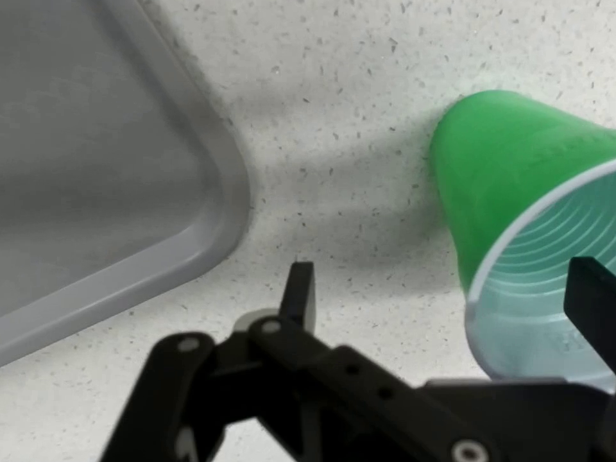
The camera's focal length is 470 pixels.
<question>So how far away from us is the grey tray at (x=213, y=179) in this picture, in inches? Round it. Write numbers in words.</question>
<answer>Nine inches.</answer>
<question>In this picture, how far from the camera is the cup at (x=495, y=151), in inches? Round it. Write numbers in words.</question>
<answer>Six inches.</answer>
<question>Of the surface at (x=556, y=427) and the surface at (x=285, y=106), which lies nearer to the camera?</question>
<answer>The surface at (x=556, y=427).</answer>
<question>Could you tell me how far apart the cup at (x=495, y=151) and the surface at (x=506, y=71) really are, in inches? Round it. Write numbers in words.</question>
<answer>Three inches.</answer>
<question>please estimate depth for the surface at (x=361, y=20)
[inches] Round it. Write numbers in words.</question>
<answer>Eight inches.</answer>
